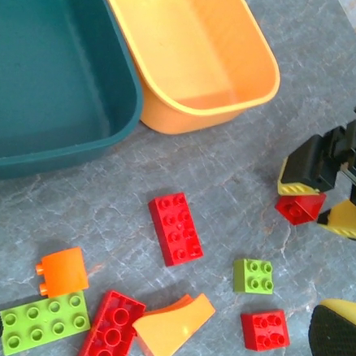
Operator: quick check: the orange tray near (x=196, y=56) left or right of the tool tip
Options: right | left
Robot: right
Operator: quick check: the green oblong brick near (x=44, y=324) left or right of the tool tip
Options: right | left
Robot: left
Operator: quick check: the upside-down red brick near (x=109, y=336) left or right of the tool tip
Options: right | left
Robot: left
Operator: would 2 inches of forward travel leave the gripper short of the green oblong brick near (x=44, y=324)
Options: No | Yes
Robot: Yes
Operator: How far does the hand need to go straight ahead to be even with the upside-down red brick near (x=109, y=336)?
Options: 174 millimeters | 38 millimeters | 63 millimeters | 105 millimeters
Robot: 105 millimeters
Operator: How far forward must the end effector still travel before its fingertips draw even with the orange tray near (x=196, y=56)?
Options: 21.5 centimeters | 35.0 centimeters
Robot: 35.0 centimeters
